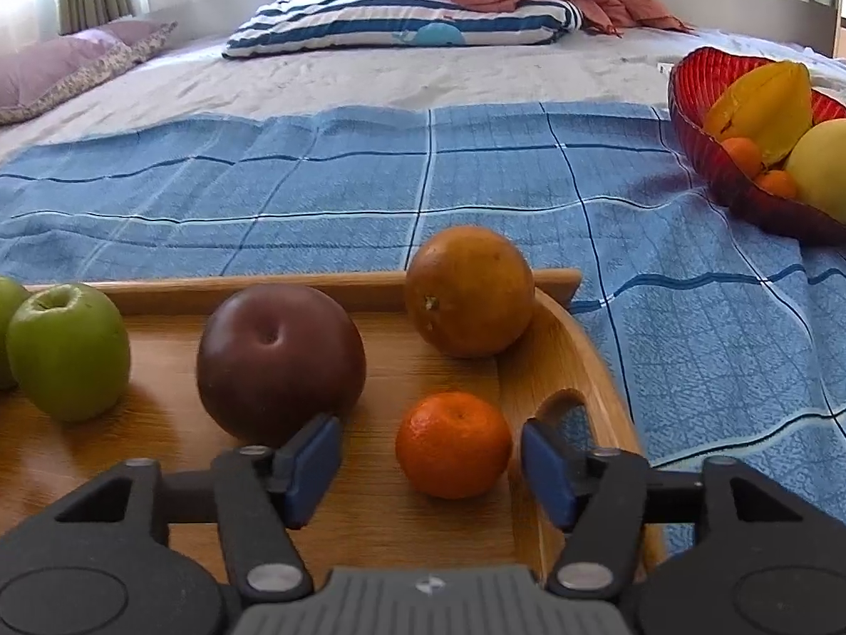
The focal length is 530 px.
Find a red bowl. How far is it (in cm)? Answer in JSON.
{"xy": [697, 81], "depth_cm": 38.3}
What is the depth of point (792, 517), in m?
0.06
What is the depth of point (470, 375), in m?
0.21
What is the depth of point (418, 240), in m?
0.32
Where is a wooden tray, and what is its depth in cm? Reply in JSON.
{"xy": [179, 432], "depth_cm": 19.4}
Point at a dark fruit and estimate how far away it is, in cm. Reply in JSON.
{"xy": [281, 354], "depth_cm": 17.1}
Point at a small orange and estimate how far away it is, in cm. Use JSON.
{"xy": [452, 442], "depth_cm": 15.9}
